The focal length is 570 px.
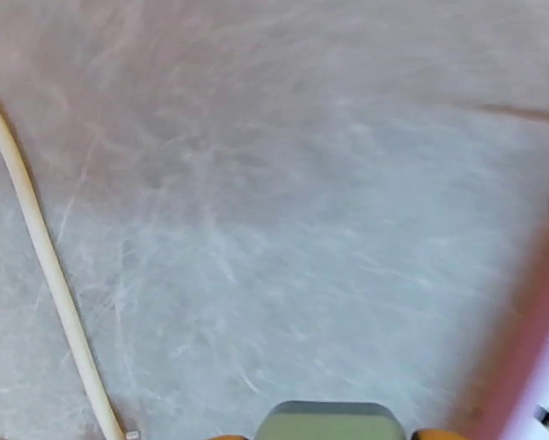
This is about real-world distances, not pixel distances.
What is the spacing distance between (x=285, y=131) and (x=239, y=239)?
4.5 cm

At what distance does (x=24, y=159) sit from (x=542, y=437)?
22.8cm

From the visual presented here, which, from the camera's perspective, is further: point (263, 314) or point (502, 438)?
point (263, 314)

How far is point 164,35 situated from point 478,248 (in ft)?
0.504

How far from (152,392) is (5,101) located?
13.4 centimetres

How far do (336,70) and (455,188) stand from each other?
2.63 inches

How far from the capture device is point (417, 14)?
8.89 inches

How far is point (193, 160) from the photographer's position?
0.218 m

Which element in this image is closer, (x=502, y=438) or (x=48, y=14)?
(x=502, y=438)

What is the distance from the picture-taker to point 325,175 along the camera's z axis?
218 mm

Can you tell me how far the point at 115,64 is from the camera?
8.71 inches

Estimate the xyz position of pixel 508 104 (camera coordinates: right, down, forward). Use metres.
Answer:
(0.098, -0.047, 0.222)

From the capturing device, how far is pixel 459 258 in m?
0.216

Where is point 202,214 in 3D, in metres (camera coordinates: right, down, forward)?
(-0.027, -0.002, 0.216)

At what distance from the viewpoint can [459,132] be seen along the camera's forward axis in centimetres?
22.1

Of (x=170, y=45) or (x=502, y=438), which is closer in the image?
(x=502, y=438)

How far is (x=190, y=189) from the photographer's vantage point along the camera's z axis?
0.711 ft

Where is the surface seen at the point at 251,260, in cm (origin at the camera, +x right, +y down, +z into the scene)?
(-0.8, 1.5, 21.4)

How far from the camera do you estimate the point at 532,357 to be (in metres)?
0.188

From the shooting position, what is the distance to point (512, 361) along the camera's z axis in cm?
20.3

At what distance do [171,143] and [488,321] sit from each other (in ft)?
0.469
